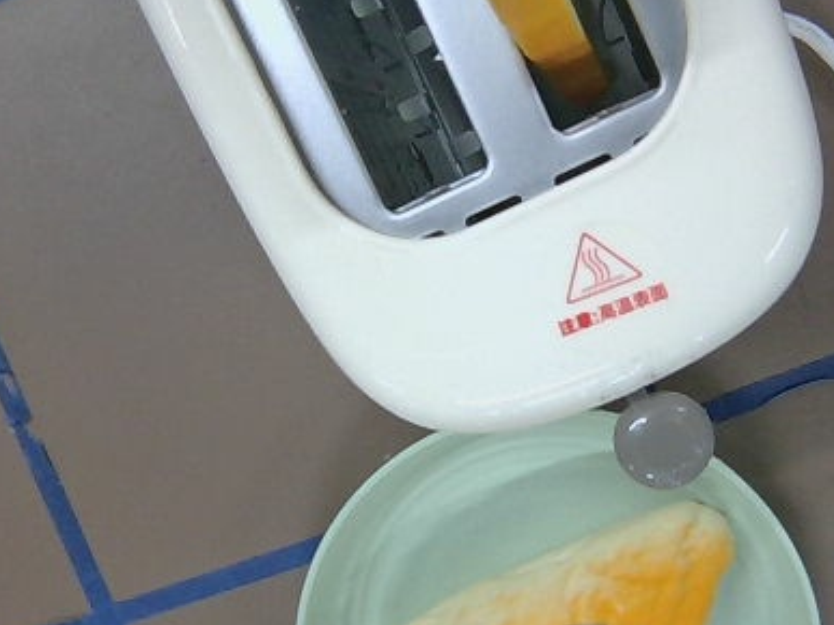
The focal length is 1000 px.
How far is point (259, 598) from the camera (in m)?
0.403
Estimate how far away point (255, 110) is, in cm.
21.9
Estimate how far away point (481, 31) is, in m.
0.216
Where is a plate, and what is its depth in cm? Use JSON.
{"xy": [348, 593], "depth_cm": 38.9}
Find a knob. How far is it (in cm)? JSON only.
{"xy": [660, 440], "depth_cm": 24.1}
